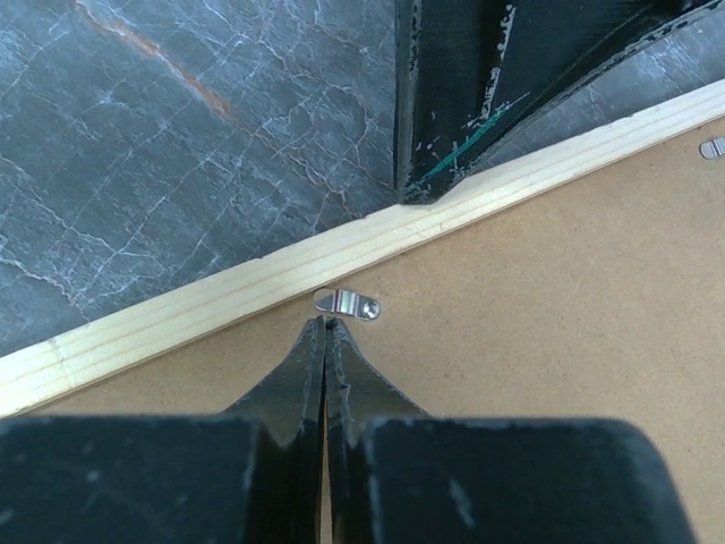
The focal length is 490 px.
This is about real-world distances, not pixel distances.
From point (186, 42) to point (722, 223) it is 23.7 cm.
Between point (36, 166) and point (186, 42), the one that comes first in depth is point (36, 166).
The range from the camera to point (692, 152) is 22.9 cm.
